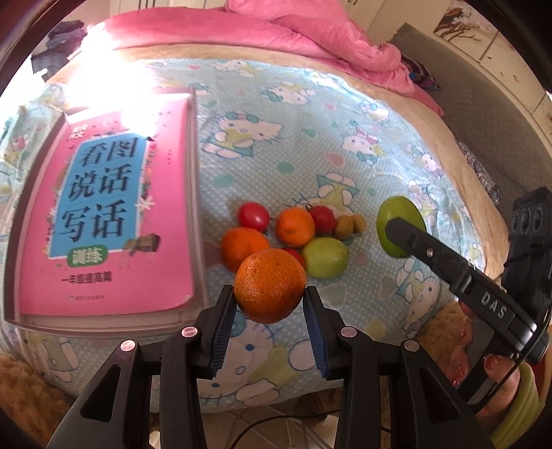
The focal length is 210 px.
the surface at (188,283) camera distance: 16.2 centimeters
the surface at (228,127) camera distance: 26.5 centimeters
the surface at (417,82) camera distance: 96.8 centimeters
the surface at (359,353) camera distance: 6.5 centimeters
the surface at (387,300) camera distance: 20.9 centimeters
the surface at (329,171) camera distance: 28.2 centimeters
